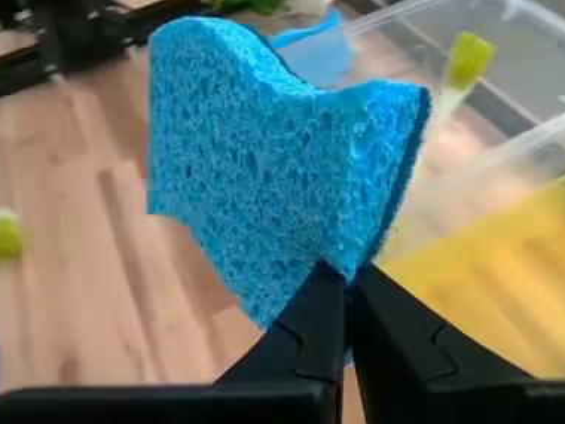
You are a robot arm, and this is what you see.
Input: Distance of point (28,365) from the lens? A rough figure will do.
Output: about 16 inches
Input: Point (286,55) vs point (524,115), which is nearer the lens?
Output: point (286,55)
Input: Point (208,84) is how far from the camera? A rough figure will do.
Output: about 5 inches
